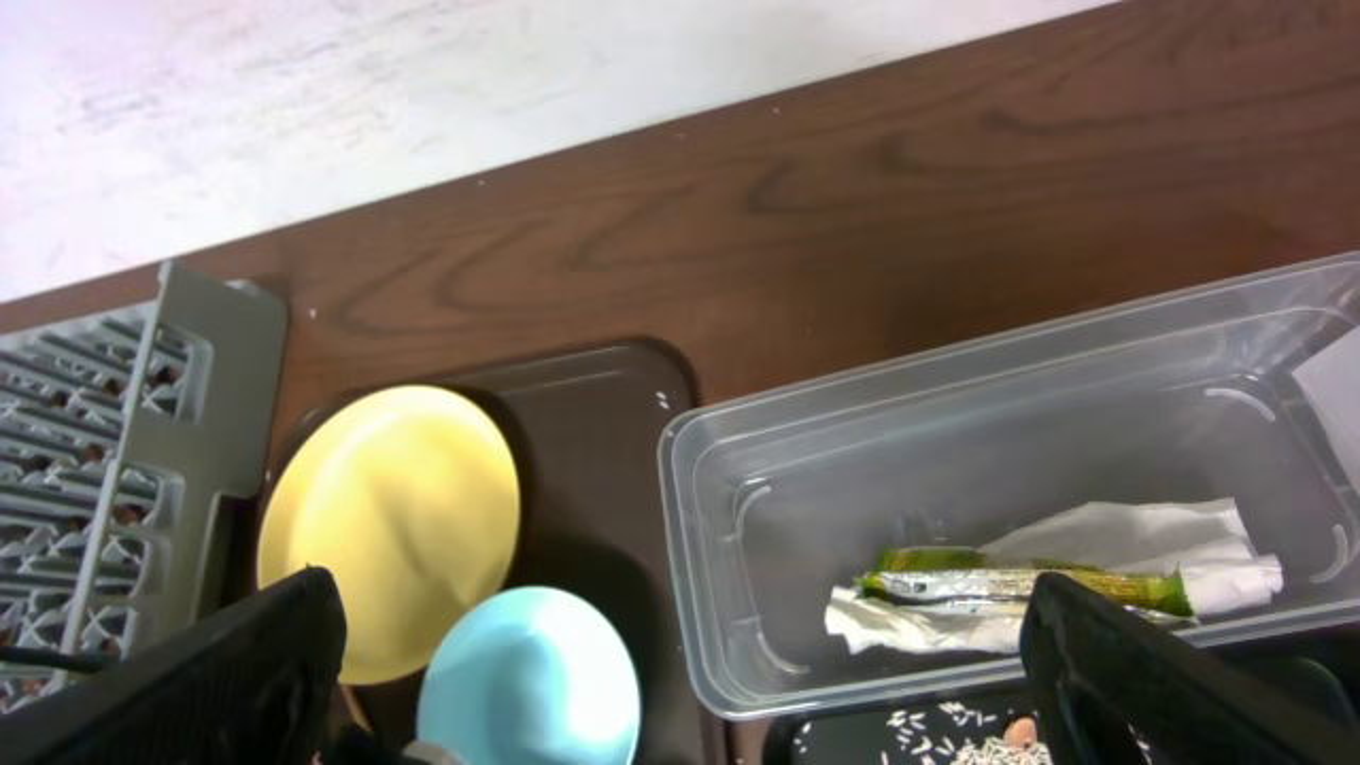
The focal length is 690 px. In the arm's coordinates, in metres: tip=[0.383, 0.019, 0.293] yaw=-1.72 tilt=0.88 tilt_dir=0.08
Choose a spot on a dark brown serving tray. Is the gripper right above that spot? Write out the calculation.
Dark brown serving tray: at (583, 404)
Going straight down, the gripper lands at: (823, 675)
Gap right in the image ≈ -0.142 m
Gap up in the image ≈ 0.163 m
Image right, in the arm's axes = (cos(yaw), sin(yaw)) = (cos(-1.72), sin(-1.72)) = (-0.149, -0.989)
Image up, in the arm's axes = (-sin(yaw), cos(yaw)) = (0.989, -0.149)
Move = gap right × image right + gap up × image up = -0.142 × (-0.149, -0.989) + 0.163 × (0.989, -0.149) = (0.182, 0.116) m
Goal = tip + move = (0.383, 0.019) + (0.182, 0.116) = (0.565, 0.135) m
Length of the move = √(0.182² + 0.116²) = 0.216 m
Lined up (within 0.02 m)? 0.216 ≥ 0.02, so no
